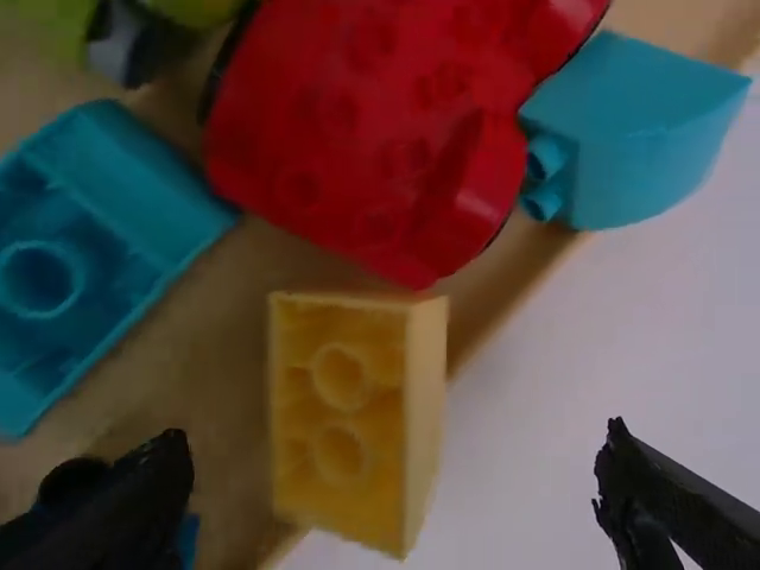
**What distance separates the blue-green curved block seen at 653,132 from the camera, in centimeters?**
Depth: 8.9 centimeters.

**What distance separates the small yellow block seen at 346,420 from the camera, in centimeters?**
Depth: 8.9 centimeters.

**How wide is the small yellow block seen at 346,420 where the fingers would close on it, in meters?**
0.036 meters wide.

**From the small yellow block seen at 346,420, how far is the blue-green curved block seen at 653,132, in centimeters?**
About 8.1 centimeters.

